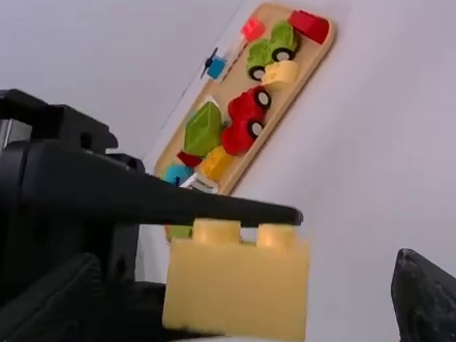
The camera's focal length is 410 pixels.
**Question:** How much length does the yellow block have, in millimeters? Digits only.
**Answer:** 32

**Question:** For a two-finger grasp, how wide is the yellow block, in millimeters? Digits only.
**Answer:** 21

